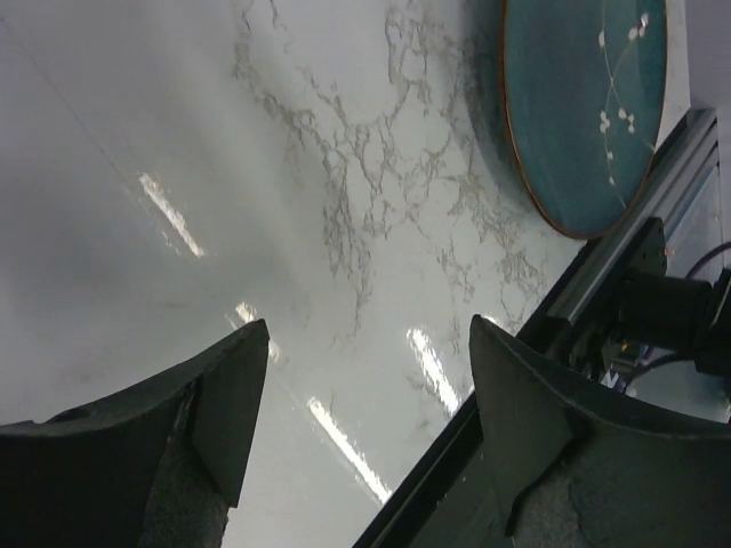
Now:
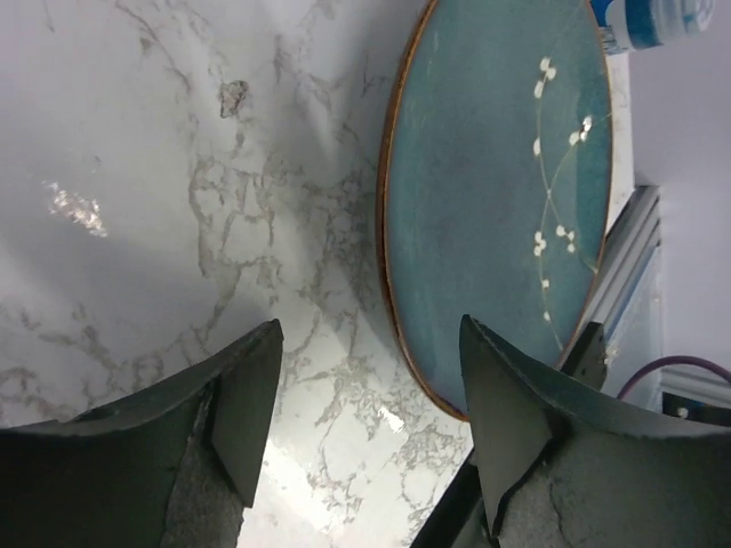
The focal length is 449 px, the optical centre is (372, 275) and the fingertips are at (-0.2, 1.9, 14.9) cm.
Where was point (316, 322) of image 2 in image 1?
[449, 137]
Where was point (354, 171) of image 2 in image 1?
[473, 34]
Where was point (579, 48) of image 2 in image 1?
out of view
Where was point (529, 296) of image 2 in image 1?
[596, 163]
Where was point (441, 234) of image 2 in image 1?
[531, 91]
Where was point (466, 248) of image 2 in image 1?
[548, 108]
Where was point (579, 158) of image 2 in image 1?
[638, 51]
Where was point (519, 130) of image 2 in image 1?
[587, 23]
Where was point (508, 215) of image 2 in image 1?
[579, 91]
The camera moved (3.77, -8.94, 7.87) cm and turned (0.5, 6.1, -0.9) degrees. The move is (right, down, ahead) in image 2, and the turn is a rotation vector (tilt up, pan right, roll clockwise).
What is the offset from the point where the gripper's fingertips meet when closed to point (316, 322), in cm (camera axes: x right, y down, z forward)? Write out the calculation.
Same point in image 1: (449, 137)
Lens distortion: small
With the camera's turn undone = (449, 137) rotated by (-0.5, -6.1, 0.9) degrees = (402, 144)
Shift in y = 144 - 322 = -178 px
Pixels from centre = 144 - 275 = -131 px
Depth = (focal length · move down - pixels from centre · move ahead) / shift = (449 · (-8.94) - (-131) · 7.87) / (-178) = (-4014.06 - (-1030.97)) / (-178) = -2983.09 / (-178) = 16.8 cm
Right of the camera = (x - centre x) · depth / focal length = (316 - 372) · 16.8 / 449 = -2.1 cm
Down from the camera = (y - centre y) · depth / focal length = (322 - 275) · 16.8 / 449 = 1.8 cm
Offset = (right, down, depth) - fingertips = (-2.1, 1.8, 16.8) - (-0.2, 1.9, 14.9) = (-1.9, -0.1, 1.9) cm
Between the fingers? maybe
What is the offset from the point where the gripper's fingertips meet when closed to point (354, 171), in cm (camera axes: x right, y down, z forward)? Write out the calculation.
Same point in image 1: (473, 34)
Lens distortion: small
With the camera's turn undone = (473, 34) rotated by (-0.5, -6.1, 0.9) degrees = (427, 45)
Shift in y = 45 - 171 = -126 px
Pixels from centre = 45 - 275 = -230 px
Depth = (focal length · move down - pixels from centre · move ahead) / shift = (449 · (-8.94) - (-230) · 7.87) / (-126) = (-4014.06 - (-1810.1)) / (-126) = -2203.96 / (-126) = 17.5 cm
Right of the camera = (x - centre x) · depth / focal length = (354 - 372) · 17.5 / 449 = -0.7 cm
Down from the camera = (y - centre y) · depth / focal length = (171 - 275) · 17.5 / 449 = -4.1 cm
Offset = (right, down, depth) - fingertips = (-0.7, -4.1, 17.5) - (-0.2, 1.9, 14.9) = (-0.5, -6.0, 2.6) cm
Between the fingers? no
